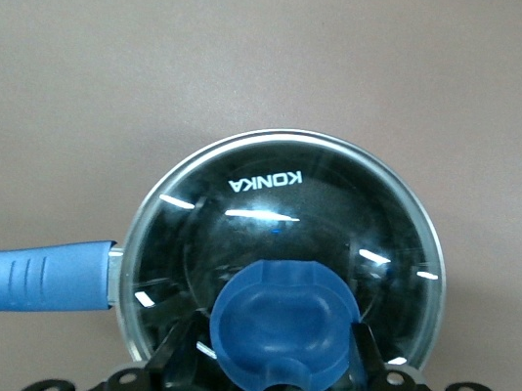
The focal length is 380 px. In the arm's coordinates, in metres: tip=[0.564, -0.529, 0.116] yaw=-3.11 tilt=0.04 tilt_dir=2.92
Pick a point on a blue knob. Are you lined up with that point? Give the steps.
Blue knob: at (284, 325)
Going straight down, the gripper lands at: (272, 339)
Error right in the picture: about 0.005 m
Error up in the picture: about 0.014 m
Picture right, in the arm's axes = (cos(yaw), sin(yaw)) = (cos(-3.11), sin(-3.11)) = (-1.000, -0.032)
Picture up, in the arm's axes = (-sin(yaw), cos(yaw)) = (0.032, -1.000)
Move = error right * picture right + error up * picture up = 0.005 * (-1.000, -0.032) + 0.014 * (0.032, -1.000) = (-0.005, -0.014) m
Target = tip + move = (0.564, -0.529) + (-0.005, -0.014) = (0.559, -0.543) m
Distance to move = sqrt((-0.005)^2 + (-0.014)^2) = 0.015 m
Lined up (within 0.02 m)? 0.015 < 0.02, so yes
